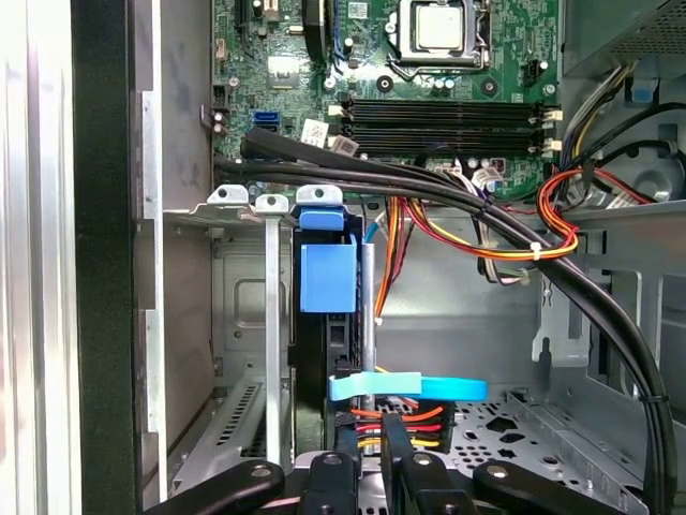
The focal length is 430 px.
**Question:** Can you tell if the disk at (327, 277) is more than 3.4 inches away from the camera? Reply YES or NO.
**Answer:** YES

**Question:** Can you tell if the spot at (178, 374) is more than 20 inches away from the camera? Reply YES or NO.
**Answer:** NO

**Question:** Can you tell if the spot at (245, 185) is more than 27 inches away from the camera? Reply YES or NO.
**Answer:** NO

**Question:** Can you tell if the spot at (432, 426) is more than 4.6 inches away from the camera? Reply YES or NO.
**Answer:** YES

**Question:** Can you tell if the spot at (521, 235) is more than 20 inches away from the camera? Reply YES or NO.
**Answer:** NO

